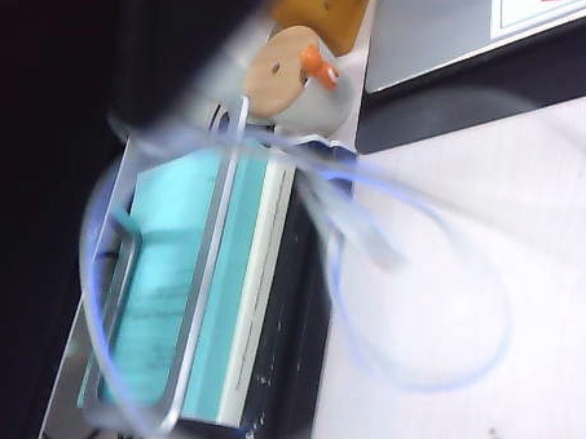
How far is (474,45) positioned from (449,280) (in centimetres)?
20.4

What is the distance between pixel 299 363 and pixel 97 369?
0.202 meters

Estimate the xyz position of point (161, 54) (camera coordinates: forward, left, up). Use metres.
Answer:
(0.153, 0.034, 0.042)

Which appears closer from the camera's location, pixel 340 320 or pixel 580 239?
pixel 580 239

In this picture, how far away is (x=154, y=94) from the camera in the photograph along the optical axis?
0.155m

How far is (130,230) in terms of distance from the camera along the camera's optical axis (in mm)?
591

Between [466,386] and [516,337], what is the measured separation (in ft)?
0.165

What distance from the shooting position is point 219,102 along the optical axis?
2.355 feet

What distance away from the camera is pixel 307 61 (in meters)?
0.544

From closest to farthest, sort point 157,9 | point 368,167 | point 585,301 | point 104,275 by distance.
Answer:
point 157,9, point 585,301, point 368,167, point 104,275

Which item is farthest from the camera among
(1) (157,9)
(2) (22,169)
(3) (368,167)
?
(3) (368,167)

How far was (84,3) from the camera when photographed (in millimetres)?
515

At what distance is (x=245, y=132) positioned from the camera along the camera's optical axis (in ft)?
1.884

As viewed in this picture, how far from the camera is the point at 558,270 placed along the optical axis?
1.304ft

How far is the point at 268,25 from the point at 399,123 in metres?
0.197

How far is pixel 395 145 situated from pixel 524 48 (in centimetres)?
13.7

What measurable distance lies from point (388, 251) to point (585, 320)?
0.175 metres

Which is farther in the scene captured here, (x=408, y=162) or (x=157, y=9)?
(x=408, y=162)

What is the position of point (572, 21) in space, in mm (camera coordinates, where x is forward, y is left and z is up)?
(441, -213, 151)

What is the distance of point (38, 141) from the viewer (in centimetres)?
46.7

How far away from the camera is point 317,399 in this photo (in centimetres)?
49.8

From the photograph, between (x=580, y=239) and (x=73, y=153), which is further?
(x=73, y=153)

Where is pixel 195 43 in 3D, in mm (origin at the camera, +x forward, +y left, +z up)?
(152, 25, 45)
